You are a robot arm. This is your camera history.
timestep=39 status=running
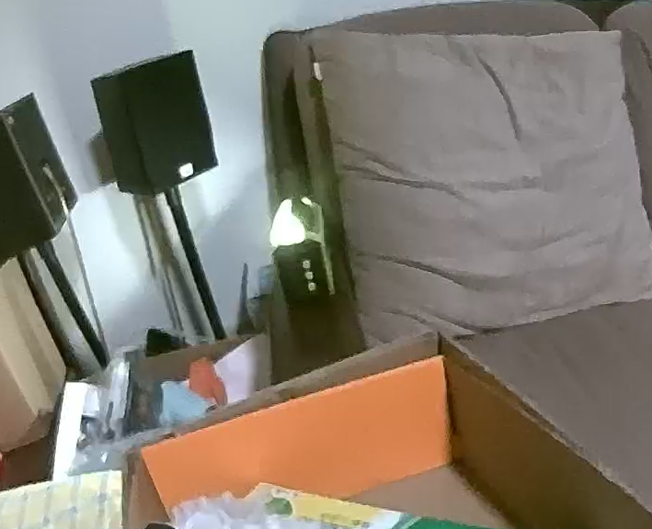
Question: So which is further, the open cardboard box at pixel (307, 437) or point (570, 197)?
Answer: The farther one is point (570, 197).

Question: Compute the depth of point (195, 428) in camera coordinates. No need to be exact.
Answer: That's 37 cm.

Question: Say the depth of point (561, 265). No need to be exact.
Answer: Approximately 82 cm.

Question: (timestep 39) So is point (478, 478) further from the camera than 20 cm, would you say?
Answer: Yes.

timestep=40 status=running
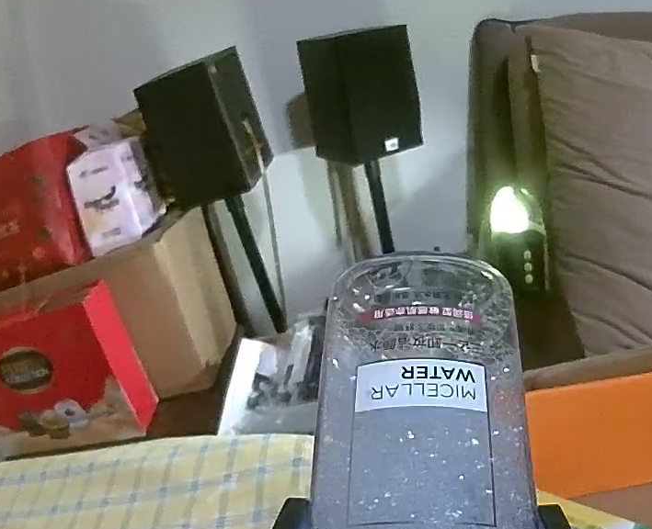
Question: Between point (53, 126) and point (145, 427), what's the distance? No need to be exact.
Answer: About 75 cm, straight-line.

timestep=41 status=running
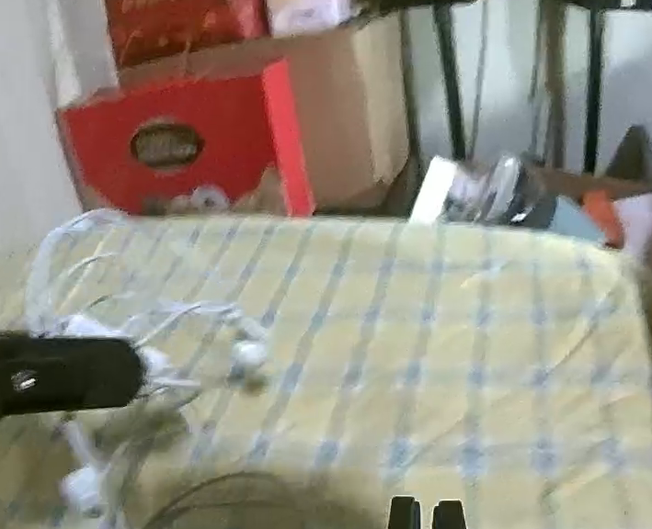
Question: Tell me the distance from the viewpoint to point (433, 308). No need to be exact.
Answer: Roughly 29 cm.

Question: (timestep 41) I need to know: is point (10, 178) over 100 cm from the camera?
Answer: No.

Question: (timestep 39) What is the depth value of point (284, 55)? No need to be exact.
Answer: About 103 cm.

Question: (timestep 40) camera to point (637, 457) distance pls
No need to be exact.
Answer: Roughly 35 cm.

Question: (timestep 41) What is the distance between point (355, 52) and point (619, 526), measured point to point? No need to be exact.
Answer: Around 65 cm.

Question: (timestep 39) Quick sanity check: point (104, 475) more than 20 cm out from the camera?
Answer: Yes.

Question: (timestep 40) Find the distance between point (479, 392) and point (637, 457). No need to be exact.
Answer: 33 cm

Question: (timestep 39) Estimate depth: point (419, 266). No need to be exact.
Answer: Estimated at 81 cm.

